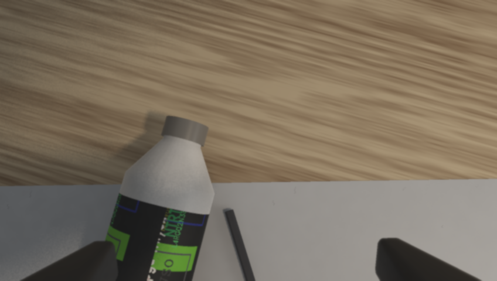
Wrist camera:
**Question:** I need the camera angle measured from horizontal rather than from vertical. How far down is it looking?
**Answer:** 82 deg

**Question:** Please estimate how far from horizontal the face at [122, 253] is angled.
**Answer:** 19 deg

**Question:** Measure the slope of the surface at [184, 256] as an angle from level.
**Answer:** 53 deg

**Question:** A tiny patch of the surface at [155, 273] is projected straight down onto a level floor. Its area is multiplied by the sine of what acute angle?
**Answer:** 68 deg

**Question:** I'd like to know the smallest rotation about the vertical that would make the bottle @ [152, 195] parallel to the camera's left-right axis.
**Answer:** 76 deg

